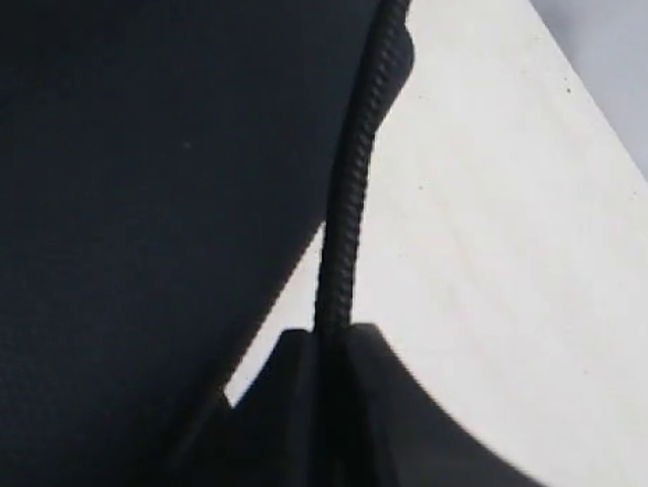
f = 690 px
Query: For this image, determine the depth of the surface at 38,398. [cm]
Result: 11 cm
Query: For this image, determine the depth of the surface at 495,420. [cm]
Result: 26 cm
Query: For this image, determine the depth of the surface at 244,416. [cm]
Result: 9 cm
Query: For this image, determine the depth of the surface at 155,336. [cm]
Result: 12 cm
